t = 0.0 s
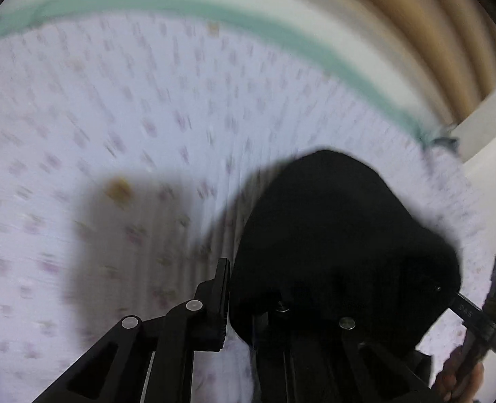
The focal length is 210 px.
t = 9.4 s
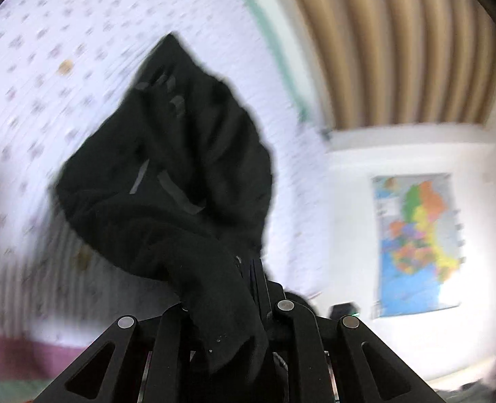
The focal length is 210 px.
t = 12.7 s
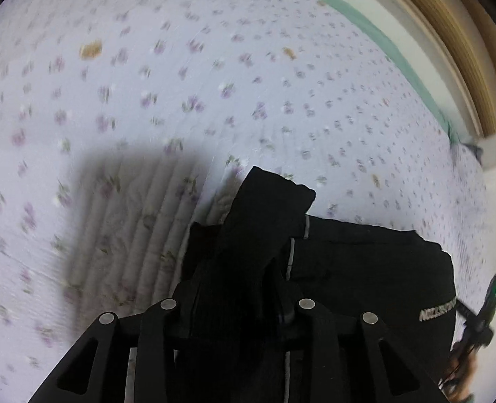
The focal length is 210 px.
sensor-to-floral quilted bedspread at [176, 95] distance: 0.150m
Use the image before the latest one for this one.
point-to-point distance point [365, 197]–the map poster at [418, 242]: 0.458m
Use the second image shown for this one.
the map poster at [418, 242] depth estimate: 0.932m
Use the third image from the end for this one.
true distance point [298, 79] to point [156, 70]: 0.217m
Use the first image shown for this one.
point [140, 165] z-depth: 0.147m
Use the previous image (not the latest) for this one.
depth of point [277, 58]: 0.845m
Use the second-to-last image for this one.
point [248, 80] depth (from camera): 0.601m
